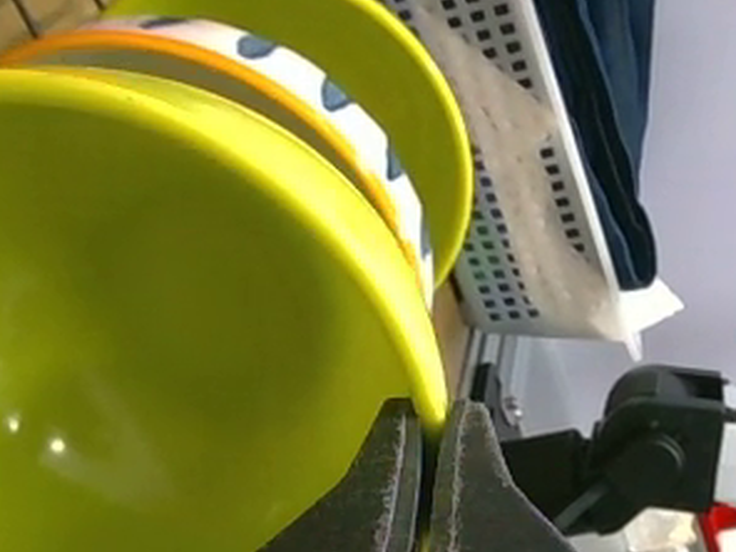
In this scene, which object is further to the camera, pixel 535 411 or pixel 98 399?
pixel 535 411

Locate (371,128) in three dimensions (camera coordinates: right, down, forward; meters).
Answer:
(0.001, -0.029, 0.193)

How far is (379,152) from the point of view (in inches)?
7.40

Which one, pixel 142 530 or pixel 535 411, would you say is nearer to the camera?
pixel 142 530

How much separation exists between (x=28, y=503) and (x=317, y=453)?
0.170ft

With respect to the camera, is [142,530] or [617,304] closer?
[142,530]

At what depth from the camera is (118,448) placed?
0.189 meters

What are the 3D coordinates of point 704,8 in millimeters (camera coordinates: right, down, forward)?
(255, -203, 717)

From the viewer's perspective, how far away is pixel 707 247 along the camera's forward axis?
80.5 cm

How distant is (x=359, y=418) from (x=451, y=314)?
44.9 cm

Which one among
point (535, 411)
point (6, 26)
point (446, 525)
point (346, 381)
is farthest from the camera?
point (535, 411)

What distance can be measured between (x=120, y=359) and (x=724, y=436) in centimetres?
39.3

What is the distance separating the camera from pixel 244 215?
171 mm

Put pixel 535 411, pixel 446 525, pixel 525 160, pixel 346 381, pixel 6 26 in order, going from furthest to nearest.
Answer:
pixel 535 411 > pixel 525 160 > pixel 6 26 > pixel 346 381 > pixel 446 525

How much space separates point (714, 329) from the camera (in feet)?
2.752

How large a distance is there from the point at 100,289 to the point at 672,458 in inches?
15.16

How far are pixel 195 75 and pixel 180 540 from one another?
0.085 meters

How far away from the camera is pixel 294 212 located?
0.128 m

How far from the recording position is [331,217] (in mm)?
128

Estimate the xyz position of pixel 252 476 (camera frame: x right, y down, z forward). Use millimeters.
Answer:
(-21, 38, 186)

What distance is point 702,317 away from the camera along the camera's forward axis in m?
0.835

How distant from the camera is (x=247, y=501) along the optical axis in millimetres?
185

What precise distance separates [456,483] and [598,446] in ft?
1.427
